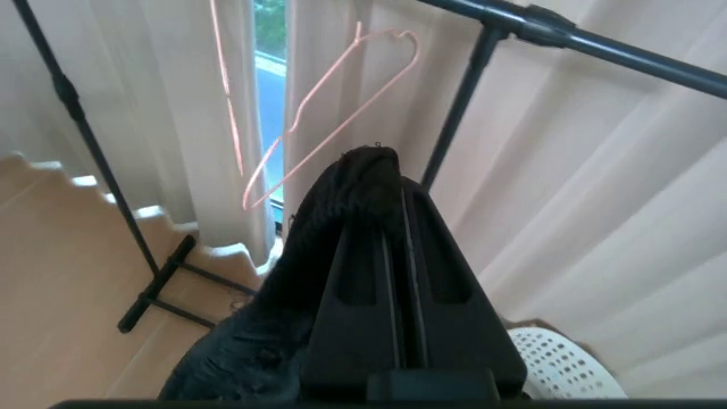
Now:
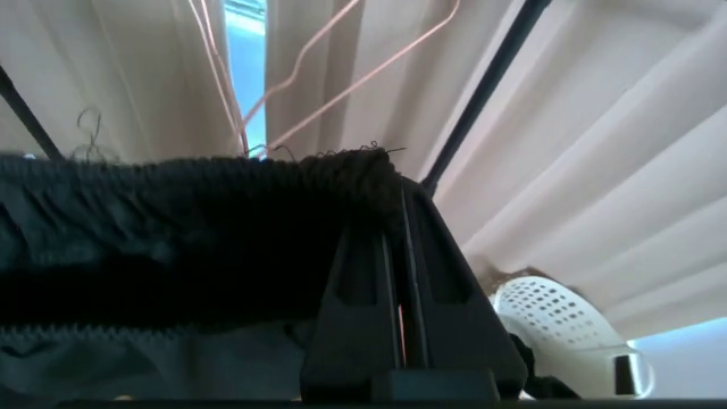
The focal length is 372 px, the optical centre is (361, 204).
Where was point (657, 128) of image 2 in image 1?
[638, 182]
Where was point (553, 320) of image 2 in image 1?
[564, 379]
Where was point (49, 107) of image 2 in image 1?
[111, 136]
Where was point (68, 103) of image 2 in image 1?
[127, 134]
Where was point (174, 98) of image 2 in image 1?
[211, 133]
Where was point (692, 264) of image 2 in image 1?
[703, 327]
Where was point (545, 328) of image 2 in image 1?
[556, 388]
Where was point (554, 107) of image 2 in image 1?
[540, 157]
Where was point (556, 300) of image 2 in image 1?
[565, 357]
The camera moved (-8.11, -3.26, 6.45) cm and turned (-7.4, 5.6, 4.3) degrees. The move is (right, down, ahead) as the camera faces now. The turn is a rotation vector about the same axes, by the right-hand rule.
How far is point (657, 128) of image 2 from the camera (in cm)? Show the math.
Match in image 1: (638, 182)
Lens distortion: small
Corrected for the turn = (638, 182) rotated by (7.4, -5.6, -4.3) degrees = (586, 118)
Shift in x = 586 − 657 = -71 px
Pixels from centre = 586 − 361 = 225 px
Depth = (focal length × move right − pixels from centre × move ahead) ÷ shift = (372 × (-8.11) − 225 × 6.45) ÷ (-71) = (-3016.92 − 1451.25) ÷ (-71) = -4468.17 ÷ (-71) = 62.9 cm
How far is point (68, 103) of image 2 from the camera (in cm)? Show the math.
Match in image 1: (127, 134)
Lens distortion: small
Corrected for the turn = (127, 134) rotated by (7.4, -5.6, -4.3) degrees = (57, 97)
Shift in x = 57 − 68 = -11 px
Pixels from centre = 57 − 361 = -304 px
Depth = (focal length × move right − pixels from centre × move ahead) ÷ shift = (372 × (-8.11) − (-304) × 6.45) ÷ (-11) = (-3016.92 − (-1960.8)) ÷ (-11) = -1056.12 ÷ (-11) = 96.0 cm
